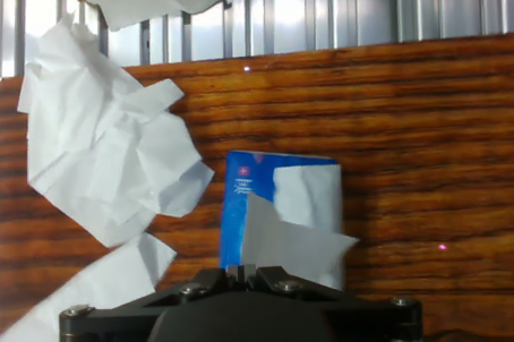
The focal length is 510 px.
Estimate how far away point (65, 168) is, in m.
0.47
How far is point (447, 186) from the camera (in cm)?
47.2
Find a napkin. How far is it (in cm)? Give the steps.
Location: (117, 170)
Edges: (25, 73), (193, 207)
Size in pixels = √((193 − 25)² + (207 − 73)²) = 215 px
Actual size ≈ 20.0 cm
Distance from the camera = focal length × actual size ÷ size in pixels = 510 × 20.0 ÷ 215 = 47.4 cm
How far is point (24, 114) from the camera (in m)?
0.48
